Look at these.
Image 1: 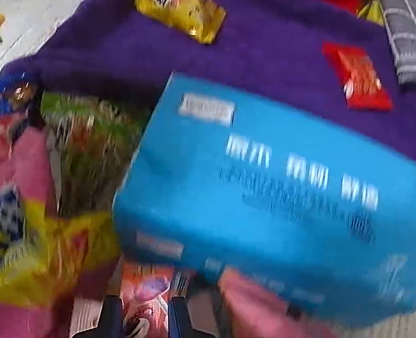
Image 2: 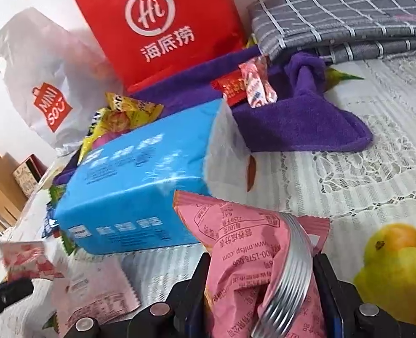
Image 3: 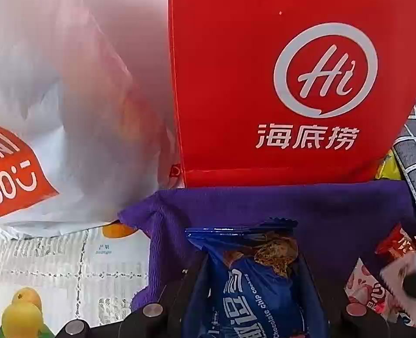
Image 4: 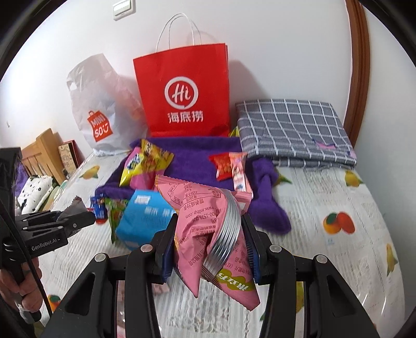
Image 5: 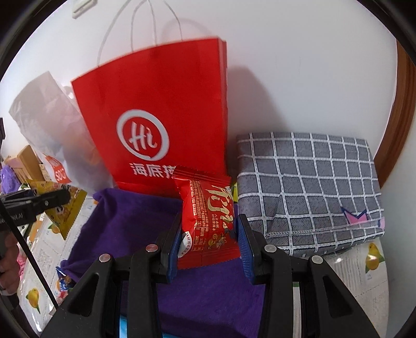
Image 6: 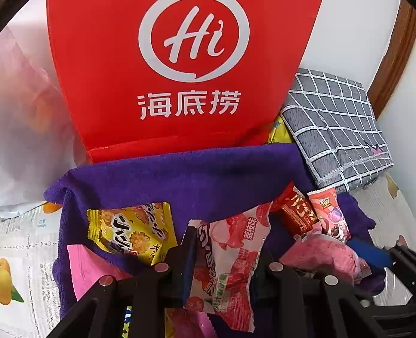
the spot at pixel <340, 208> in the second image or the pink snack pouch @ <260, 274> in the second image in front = pink snack pouch @ <260, 274> in the second image
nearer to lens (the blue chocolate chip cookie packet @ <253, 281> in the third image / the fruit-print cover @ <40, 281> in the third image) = blue chocolate chip cookie packet
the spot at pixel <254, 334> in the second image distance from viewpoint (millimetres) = 67
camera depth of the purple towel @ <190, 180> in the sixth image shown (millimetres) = 204
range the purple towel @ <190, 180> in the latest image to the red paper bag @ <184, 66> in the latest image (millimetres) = 119
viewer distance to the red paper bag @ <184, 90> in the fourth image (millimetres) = 339
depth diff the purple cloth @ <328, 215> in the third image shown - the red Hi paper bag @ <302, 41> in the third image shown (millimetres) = 101
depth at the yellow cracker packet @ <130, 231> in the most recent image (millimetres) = 119
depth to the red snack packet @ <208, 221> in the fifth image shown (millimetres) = 95
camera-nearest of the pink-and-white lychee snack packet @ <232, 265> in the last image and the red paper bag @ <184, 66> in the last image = pink-and-white lychee snack packet
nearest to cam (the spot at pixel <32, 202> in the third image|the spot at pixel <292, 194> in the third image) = spot at pixel <32, 202> in the third image
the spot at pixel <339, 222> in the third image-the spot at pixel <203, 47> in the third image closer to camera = spot at pixel <203, 47> in the third image
